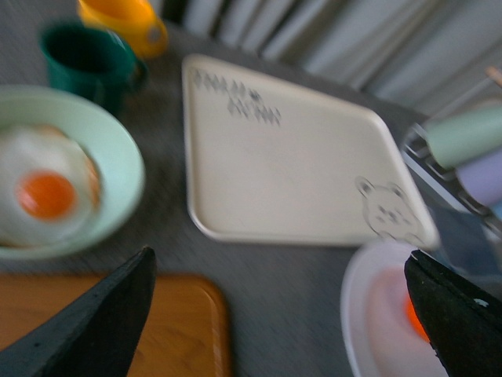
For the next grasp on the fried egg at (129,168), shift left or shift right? left
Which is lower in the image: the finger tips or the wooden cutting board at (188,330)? the wooden cutting board at (188,330)
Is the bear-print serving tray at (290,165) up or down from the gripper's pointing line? down
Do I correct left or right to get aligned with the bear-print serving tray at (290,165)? right
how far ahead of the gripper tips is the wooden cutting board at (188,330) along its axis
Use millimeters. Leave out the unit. 78
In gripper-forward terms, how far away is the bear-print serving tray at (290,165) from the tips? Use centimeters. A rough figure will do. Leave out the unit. 30
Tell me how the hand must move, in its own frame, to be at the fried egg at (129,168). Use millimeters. left: 104, down: 38, forward: 147
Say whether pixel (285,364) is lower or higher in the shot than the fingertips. lower
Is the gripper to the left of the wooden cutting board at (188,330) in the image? nope
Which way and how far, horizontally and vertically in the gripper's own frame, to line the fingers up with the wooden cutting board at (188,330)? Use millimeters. left: 56, down: 142
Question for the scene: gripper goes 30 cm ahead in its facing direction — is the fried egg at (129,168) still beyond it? nope
